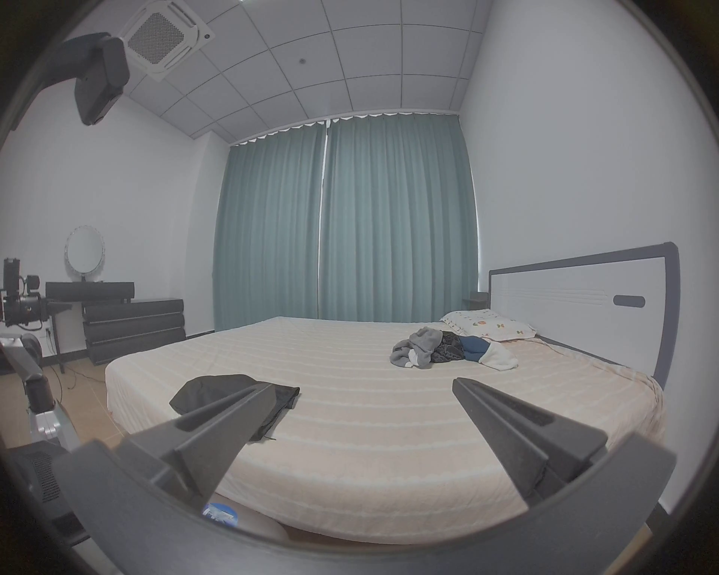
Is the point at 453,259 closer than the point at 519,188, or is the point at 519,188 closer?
the point at 519,188

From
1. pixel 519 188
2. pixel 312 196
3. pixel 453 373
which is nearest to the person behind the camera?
pixel 453 373

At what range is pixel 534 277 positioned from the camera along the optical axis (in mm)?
939

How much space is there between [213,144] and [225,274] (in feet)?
6.40

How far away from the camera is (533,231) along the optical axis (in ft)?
3.18

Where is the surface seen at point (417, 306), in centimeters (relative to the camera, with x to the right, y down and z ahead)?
(59.8, 19.1, 192.4)

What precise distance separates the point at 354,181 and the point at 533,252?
1830mm

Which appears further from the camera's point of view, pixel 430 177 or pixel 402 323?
pixel 430 177

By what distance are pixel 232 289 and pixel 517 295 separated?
9.817ft

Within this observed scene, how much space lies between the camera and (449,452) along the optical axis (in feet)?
0.91

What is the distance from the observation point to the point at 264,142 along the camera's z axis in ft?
7.28

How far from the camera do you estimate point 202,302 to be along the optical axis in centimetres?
216.2

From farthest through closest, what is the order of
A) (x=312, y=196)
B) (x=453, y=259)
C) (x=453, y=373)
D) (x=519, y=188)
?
1. (x=312, y=196)
2. (x=453, y=259)
3. (x=519, y=188)
4. (x=453, y=373)

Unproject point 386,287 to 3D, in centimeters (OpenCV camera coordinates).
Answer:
(28.4, -0.6, 196.8)

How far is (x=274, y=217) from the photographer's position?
2.17 meters

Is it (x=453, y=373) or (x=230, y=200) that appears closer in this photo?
(x=453, y=373)

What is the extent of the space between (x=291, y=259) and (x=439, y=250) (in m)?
1.61

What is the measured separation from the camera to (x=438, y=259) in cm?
188.8

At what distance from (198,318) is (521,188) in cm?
358.8

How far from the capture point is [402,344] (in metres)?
0.85

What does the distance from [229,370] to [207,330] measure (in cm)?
230.6

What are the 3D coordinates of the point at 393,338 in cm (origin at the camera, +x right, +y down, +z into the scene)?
(20.7, 30.0, 113.4)

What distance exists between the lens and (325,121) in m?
2.06
